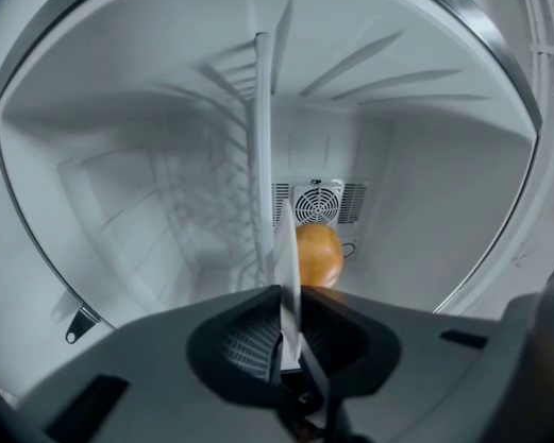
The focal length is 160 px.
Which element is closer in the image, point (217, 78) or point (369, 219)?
point (217, 78)

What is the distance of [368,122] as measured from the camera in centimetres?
20.0

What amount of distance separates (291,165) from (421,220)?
219mm

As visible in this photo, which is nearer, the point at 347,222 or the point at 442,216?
the point at 442,216

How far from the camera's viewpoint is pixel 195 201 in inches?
10.45

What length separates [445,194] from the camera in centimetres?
14.0

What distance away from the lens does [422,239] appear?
183 millimetres

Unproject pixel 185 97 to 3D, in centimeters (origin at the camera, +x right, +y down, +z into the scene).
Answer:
(-10.8, -13.7, 14.1)

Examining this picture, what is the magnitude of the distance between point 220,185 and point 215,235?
4.17 inches

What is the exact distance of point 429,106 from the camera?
9.0 centimetres

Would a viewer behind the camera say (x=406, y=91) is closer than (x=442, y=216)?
Yes

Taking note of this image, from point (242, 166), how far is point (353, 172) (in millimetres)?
186

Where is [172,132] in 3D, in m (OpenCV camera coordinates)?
(-0.157, -0.127, 0.197)

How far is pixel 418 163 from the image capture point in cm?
17.4

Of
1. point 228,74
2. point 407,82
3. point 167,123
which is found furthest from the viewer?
point 167,123

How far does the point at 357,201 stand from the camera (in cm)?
28.1

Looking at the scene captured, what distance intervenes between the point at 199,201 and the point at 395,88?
11.80 inches

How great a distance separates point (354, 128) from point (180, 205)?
316mm

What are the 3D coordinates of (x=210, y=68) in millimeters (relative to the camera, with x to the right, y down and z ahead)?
(-46, -94, 73)

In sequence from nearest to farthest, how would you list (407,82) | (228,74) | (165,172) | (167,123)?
(407,82) < (228,74) < (167,123) < (165,172)

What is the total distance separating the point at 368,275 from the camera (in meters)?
0.321

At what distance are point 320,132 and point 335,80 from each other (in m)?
0.126

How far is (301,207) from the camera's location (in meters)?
0.281
